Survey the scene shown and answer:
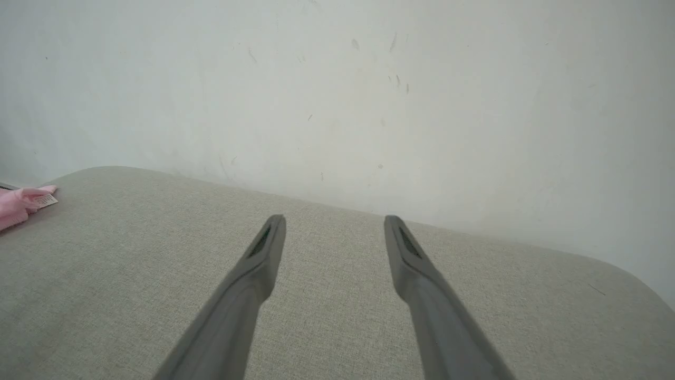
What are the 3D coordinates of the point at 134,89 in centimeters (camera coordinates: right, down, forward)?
(-48.9, -24.3, 61.7)

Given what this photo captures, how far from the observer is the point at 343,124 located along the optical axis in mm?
508

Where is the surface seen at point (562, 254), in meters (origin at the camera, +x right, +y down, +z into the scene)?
(0.362, 0.104, 0.402)

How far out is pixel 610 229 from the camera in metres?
0.45

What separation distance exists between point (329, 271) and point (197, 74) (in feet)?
1.67

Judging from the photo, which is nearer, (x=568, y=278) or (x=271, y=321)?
(x=271, y=321)

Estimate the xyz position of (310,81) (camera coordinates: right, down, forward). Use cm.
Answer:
(-4.8, -20.3, 48.6)

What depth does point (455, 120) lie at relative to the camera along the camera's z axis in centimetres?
44.6

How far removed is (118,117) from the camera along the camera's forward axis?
0.68 metres

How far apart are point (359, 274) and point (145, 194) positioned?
1.304 ft

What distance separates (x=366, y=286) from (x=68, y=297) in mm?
310

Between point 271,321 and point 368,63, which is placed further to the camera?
point 368,63

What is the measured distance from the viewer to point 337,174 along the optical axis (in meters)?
0.57

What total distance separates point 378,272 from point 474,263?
142 mm

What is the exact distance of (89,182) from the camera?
48.6 centimetres

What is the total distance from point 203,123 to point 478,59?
1.878ft

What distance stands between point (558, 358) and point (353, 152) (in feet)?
1.37

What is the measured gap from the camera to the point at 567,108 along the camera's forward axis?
38.8cm

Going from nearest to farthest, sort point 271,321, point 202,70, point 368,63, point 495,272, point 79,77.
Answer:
point 271,321, point 495,272, point 368,63, point 202,70, point 79,77

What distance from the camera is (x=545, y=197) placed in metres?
0.46

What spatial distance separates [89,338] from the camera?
0.22 m

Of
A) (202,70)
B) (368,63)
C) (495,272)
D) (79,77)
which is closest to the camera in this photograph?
(495,272)

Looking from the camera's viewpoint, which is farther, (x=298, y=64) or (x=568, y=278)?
(x=298, y=64)
